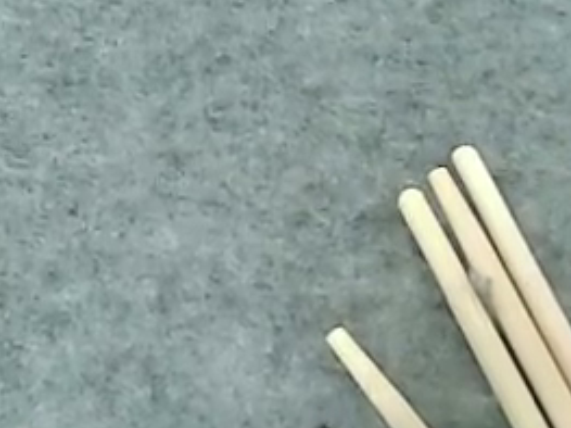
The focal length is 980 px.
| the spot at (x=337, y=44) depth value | 10 inches |
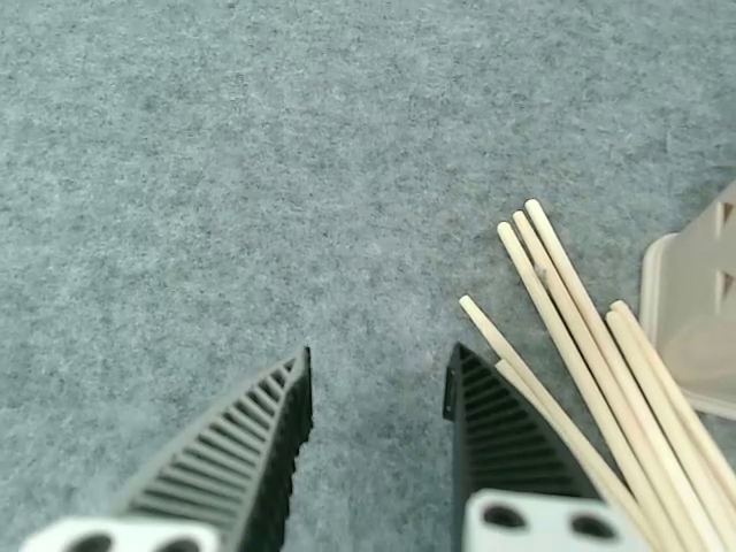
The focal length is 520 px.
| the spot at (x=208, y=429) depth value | 4 inches |
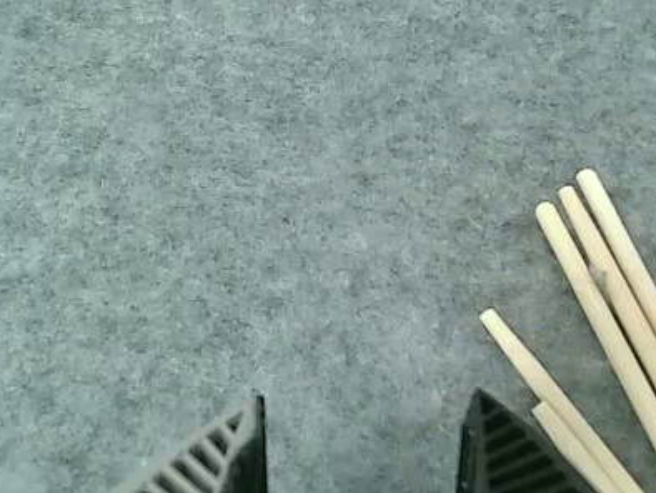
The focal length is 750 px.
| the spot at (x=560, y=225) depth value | 8 inches |
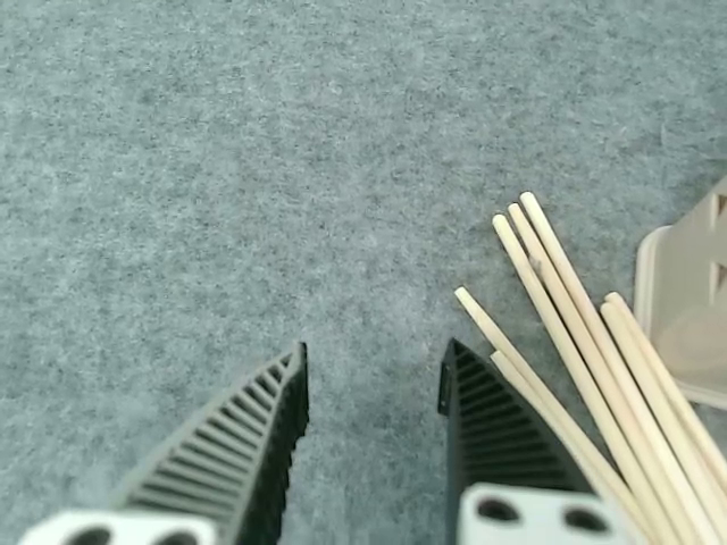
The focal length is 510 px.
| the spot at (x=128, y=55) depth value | 10 inches |
